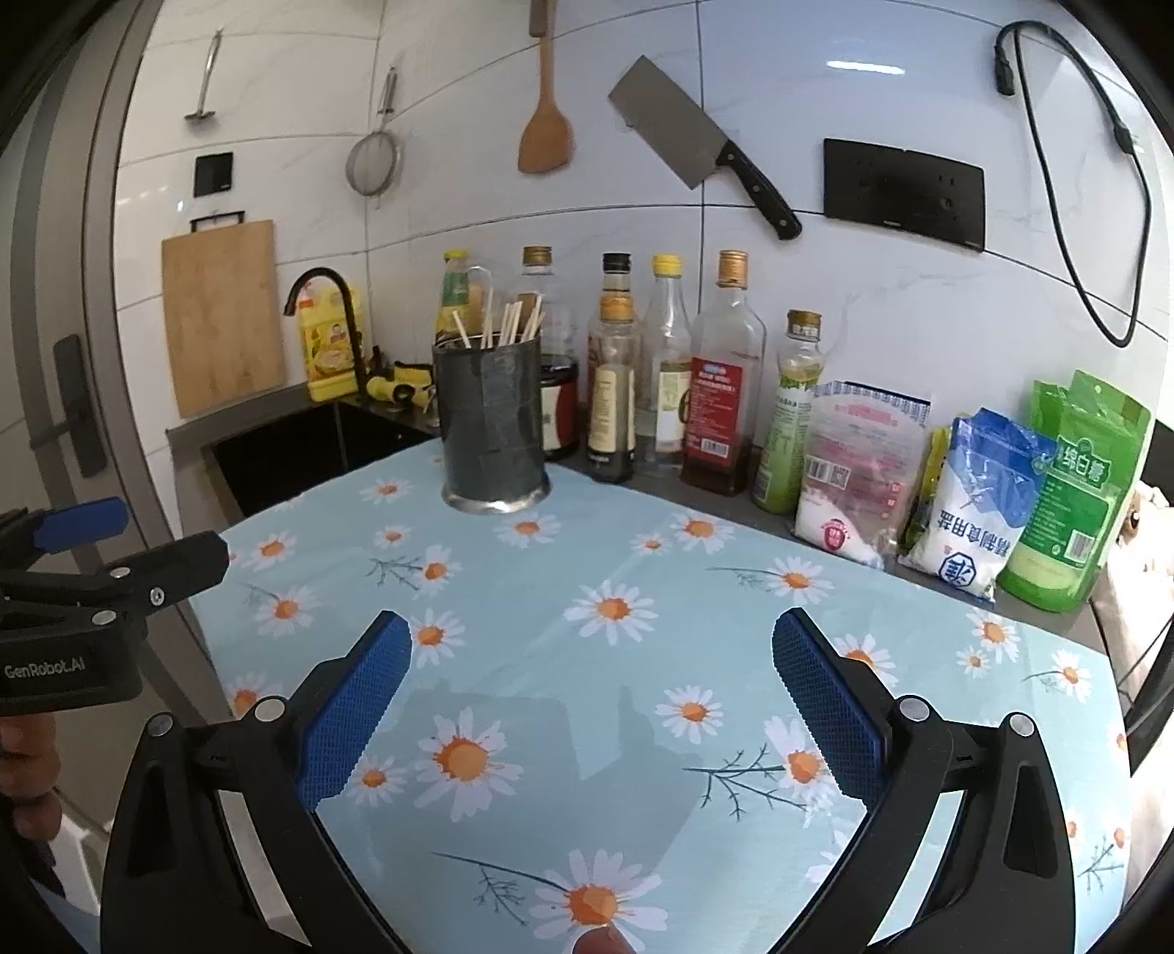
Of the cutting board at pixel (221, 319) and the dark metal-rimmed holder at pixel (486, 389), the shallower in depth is the dark metal-rimmed holder.
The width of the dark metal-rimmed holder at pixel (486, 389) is 3.9 in.
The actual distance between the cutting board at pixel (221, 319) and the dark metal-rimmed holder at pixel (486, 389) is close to 27.4 in.
